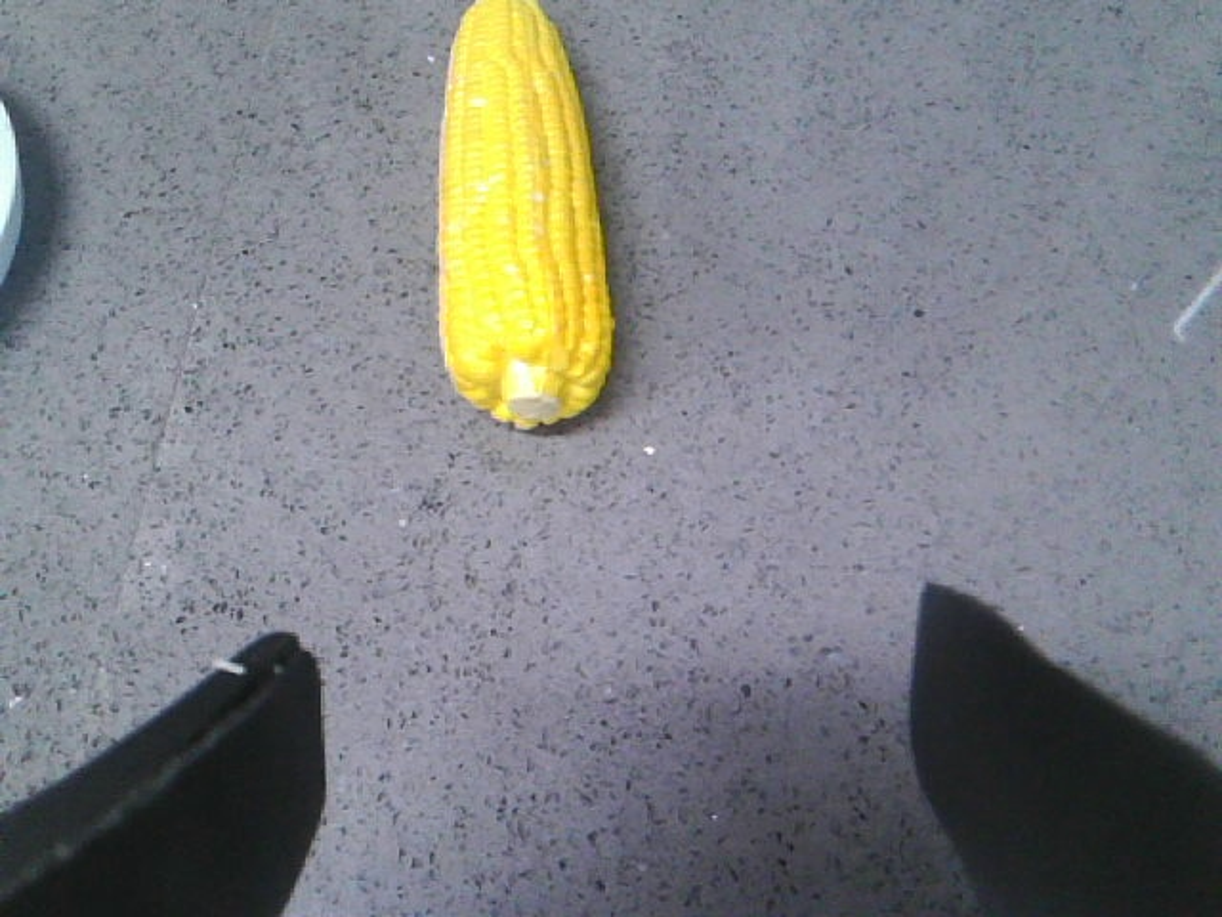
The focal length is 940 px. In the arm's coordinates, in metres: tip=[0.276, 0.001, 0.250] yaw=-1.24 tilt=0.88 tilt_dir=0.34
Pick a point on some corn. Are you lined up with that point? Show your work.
Corn: pixel (527, 325)
Spot straight below the gripper: (637, 840)
Gap right in the image ~ -0.025 m
Gap up in the image ~ 0.123 m
Image right, in the arm's axes = (cos(yaw), sin(yaw)) = (cos(-1.24), sin(-1.24)) = (0.325, -0.946)
Image up, in the arm's axes = (-sin(yaw), cos(yaw)) = (0.946, 0.325)
Move = gap right * image right + gap up * image up = -0.025 * (0.325, -0.946) + 0.123 * (0.946, 0.325) = (0.108, 0.064) m
New position = tip + move = (0.276, 0.001) + (0.108, 0.064) = (0.384, 0.065) m
Length of the move = sqrt(0.108**2 + 0.064**2) = 0.126 m
Lined up (within 0.02 m)? 0.126 >= 0.02, so no
